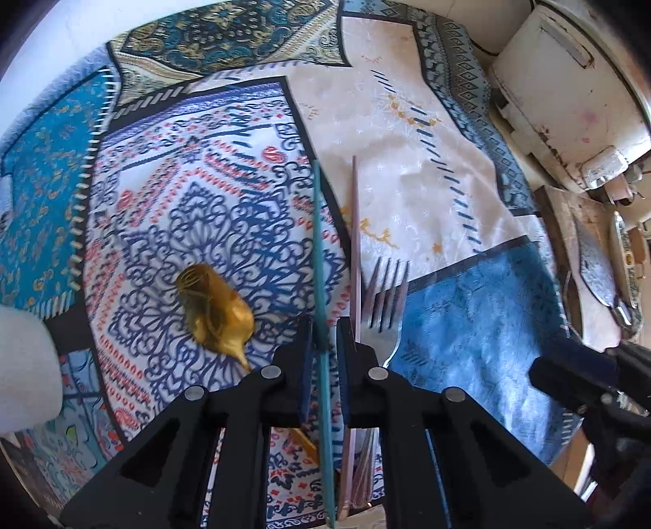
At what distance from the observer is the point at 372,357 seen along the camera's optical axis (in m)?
0.087

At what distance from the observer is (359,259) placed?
0.137 metres

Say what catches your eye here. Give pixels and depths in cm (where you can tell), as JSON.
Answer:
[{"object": "white cup", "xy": [25, 366]}, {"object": "pink chopstick", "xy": [355, 228], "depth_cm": 14.2}, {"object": "gold spoon", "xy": [216, 305], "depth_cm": 10.9}, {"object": "teal chopstick", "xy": [320, 252], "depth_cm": 13.4}, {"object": "silver fork", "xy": [385, 297], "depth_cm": 13.8}]

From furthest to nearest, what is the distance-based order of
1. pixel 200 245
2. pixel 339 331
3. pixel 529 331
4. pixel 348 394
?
pixel 529 331 > pixel 200 245 > pixel 339 331 > pixel 348 394

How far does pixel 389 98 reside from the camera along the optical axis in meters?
0.174

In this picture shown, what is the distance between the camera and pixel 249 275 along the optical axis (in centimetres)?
12.7

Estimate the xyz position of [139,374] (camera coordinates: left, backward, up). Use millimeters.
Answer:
(105, -101, -63)

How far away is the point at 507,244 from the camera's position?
0.545 ft

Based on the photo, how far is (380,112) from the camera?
17.8cm

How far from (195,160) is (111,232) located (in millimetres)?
74

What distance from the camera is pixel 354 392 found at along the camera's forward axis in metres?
0.071

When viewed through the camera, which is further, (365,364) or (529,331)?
(529,331)

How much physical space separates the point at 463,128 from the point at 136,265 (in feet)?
0.997

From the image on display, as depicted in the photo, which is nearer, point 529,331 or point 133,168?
point 133,168

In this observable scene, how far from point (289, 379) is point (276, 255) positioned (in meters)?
0.071

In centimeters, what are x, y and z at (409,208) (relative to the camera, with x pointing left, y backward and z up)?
(-5.5, -15.7, 3.6)

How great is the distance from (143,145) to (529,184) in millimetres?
380

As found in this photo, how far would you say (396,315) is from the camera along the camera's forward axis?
137 mm
